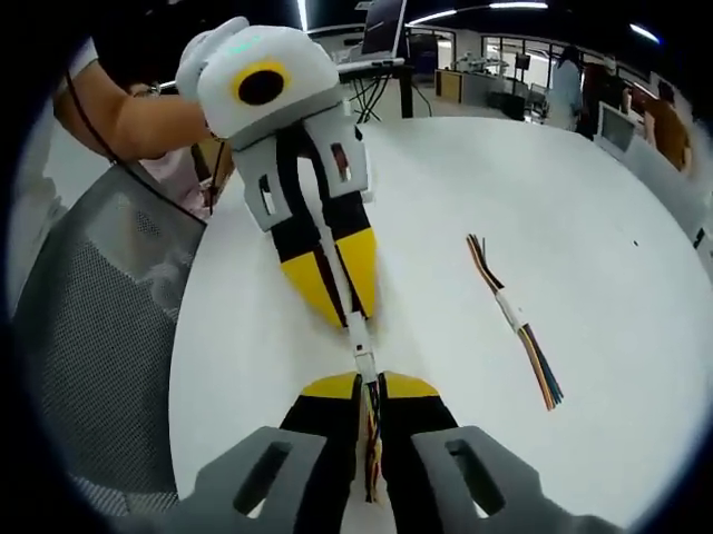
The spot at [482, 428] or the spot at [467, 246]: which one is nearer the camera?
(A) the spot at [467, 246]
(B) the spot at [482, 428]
(B) the spot at [482, 428]
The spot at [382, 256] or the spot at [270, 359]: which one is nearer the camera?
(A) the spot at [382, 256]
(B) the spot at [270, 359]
(B) the spot at [270, 359]
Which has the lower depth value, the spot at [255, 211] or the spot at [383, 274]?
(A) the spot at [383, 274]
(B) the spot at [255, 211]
(B) the spot at [255, 211]
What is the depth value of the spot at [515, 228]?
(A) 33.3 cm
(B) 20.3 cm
(B) 20.3 cm
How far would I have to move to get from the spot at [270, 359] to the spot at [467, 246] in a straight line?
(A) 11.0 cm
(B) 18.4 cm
(B) 18.4 cm
